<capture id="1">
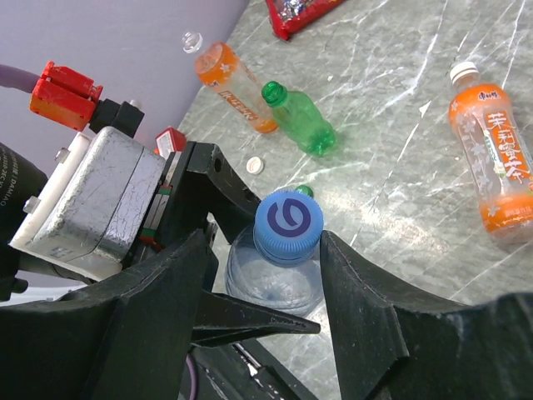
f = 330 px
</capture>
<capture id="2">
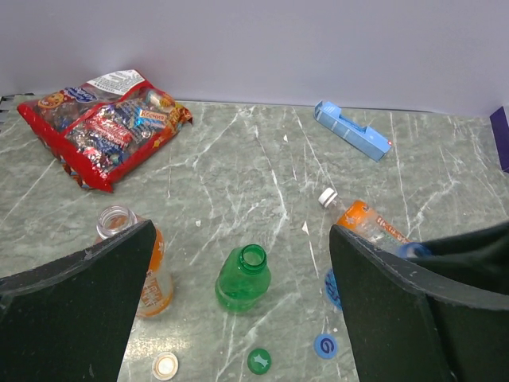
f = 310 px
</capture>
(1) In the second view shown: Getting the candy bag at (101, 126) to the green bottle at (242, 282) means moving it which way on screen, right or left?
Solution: right
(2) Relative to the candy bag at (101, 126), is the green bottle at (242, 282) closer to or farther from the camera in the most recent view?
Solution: closer
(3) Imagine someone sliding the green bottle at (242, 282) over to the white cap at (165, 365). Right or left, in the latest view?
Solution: left
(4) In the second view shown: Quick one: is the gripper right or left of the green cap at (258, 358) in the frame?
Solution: left
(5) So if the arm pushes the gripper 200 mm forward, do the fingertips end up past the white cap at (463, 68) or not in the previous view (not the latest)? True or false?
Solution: false
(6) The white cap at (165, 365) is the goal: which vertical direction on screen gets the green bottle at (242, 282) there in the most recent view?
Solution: down
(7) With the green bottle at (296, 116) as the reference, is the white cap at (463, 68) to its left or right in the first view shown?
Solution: right
